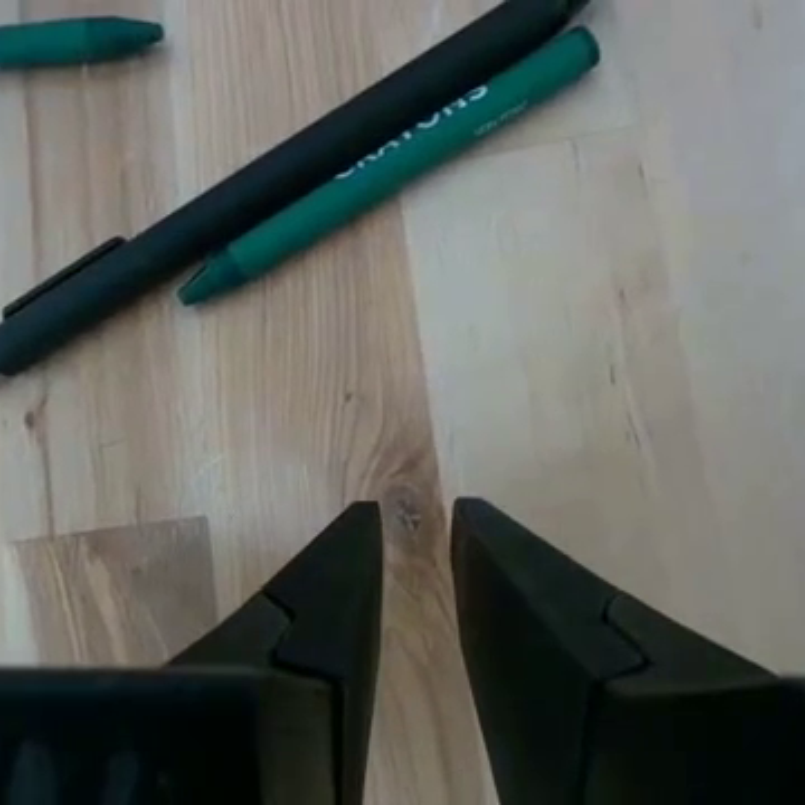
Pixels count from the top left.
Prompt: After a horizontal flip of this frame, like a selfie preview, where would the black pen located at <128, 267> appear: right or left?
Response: right

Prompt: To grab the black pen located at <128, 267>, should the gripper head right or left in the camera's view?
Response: left

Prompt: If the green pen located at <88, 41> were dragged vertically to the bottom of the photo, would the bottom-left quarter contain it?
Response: yes

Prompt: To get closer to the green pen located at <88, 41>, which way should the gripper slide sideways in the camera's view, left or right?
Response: left

